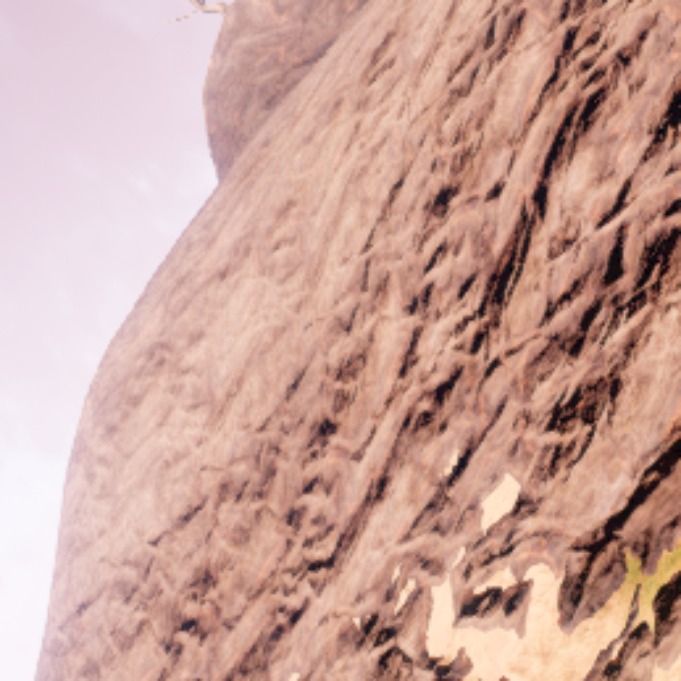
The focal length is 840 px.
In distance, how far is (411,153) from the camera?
934 cm

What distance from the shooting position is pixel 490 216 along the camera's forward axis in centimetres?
710

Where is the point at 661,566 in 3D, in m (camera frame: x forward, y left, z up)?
(3.39, -1.33, -0.92)

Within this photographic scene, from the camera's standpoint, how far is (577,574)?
3997 millimetres

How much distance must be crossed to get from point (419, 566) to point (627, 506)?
2535 mm

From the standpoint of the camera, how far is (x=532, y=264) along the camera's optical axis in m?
6.14

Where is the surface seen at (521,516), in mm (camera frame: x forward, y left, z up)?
(4905, -1078, -1020)

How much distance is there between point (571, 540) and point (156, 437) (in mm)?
11224

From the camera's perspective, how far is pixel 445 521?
6032 mm

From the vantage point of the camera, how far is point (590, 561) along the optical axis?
3.96 metres

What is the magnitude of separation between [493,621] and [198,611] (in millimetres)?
7203

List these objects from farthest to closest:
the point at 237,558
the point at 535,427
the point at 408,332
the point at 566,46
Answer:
the point at 237,558, the point at 408,332, the point at 566,46, the point at 535,427

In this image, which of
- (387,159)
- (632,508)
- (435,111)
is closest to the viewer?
(632,508)

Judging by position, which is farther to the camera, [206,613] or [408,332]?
[206,613]

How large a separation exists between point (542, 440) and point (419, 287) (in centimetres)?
334

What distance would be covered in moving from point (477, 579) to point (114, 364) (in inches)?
572

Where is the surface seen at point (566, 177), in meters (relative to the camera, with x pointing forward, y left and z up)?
(5.98, -1.68, 1.21)

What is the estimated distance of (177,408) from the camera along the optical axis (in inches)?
565

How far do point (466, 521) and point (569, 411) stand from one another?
1.22m

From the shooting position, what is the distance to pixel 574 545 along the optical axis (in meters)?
4.16

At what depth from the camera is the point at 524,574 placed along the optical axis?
14.8 ft

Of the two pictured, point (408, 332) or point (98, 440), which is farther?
point (98, 440)

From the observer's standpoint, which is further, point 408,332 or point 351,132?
point 351,132
